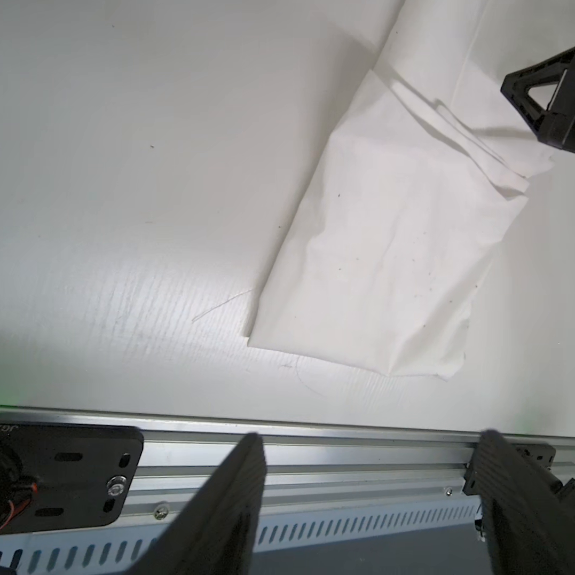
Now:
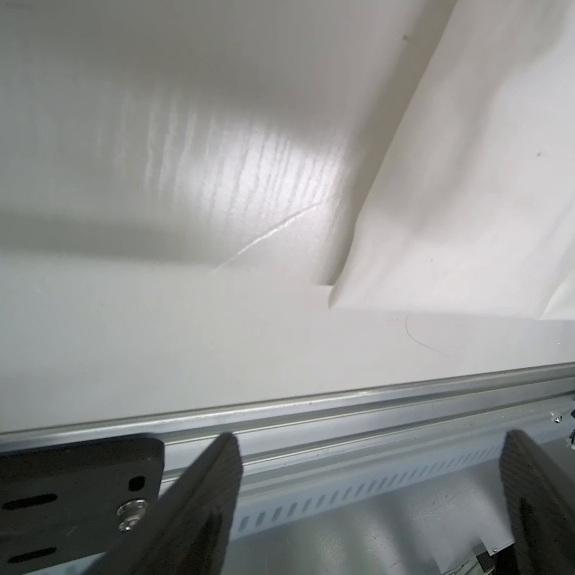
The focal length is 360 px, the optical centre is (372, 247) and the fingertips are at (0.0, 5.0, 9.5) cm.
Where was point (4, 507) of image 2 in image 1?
[54, 457]
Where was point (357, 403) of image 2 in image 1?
[276, 434]
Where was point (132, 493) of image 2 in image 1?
[120, 468]
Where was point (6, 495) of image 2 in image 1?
[58, 447]
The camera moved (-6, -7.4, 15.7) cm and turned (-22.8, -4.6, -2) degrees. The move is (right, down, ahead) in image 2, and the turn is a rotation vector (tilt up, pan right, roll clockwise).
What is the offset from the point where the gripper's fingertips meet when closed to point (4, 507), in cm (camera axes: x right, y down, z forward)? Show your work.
Same point in image 1: (54, 457)
Lens distortion: small
With the camera's turn undone = (54, 457) rotated by (22.8, 4.6, 2) degrees = (132, 279)
Parallax in y = 279 - 507 = -228 px
Pixels from centre = 279 - 247 = 32 px
Depth = (focal length * move down - pixels from centre * move ahead) / parallax = (360 * (-7.4) - 32 * 15.7) / (-228) = (-2664 - 502.4) / (-228) = -3166.4 / (-228) = 13.9 cm
Right of the camera ≈ -14.2 cm
Down from the camera ≈ 9.5 cm
Offset = (right, down, depth) - fingertips = (-14.2, 9.5, 13.9) - (0.0, 5.0, 9.5) = (-14.2, 4.5, 4.4) cm
Between the fingers? no
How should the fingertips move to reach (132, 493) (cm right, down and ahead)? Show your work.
Same point in image 1: (120, 468)
Lens distortion: small
With the camera's turn undone = (120, 468) rotated by (22.8, 4.6, 2) degrees = (186, 290)
Parallax in y = 290 - 493 = -203 px
Pixels from centre = 290 - 247 = 43 px
Depth = (focal length * move down - pixels from centre * move ahead) / parallax = (360 * (-7.4) - 43 * 15.7) / (-203) = (-2664 - 675.1) / (-203) = -3339.1 / (-203) = 16.4 cm
Right of the camera ≈ -10.9 cm
Down from the camera ≈ 10.5 cm
Offset = (right, down, depth) - fingertips = (-10.9, 10.5, 16.4) - (0.0, 5.0, 9.5) = (-10.9, 5.5, 6.9) cm
Between the fingers? no
